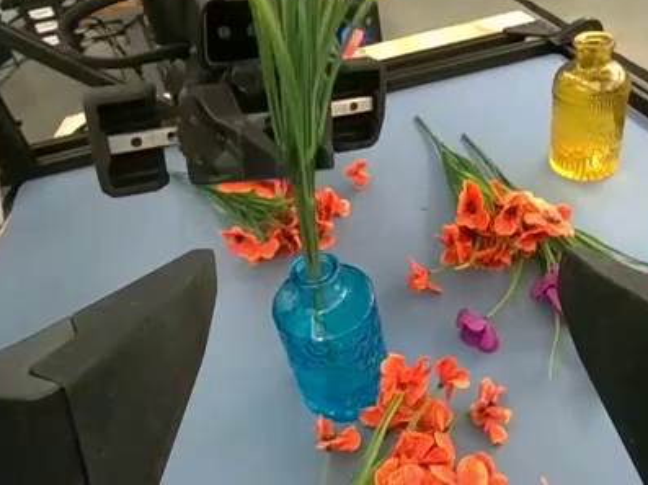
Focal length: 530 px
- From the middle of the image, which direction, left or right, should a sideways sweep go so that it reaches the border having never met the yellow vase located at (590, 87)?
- left
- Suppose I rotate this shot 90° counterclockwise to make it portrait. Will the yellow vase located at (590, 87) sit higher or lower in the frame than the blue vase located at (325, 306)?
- higher
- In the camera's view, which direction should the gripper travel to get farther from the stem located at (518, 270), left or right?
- left
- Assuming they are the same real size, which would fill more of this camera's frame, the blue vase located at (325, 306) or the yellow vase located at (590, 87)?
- the blue vase
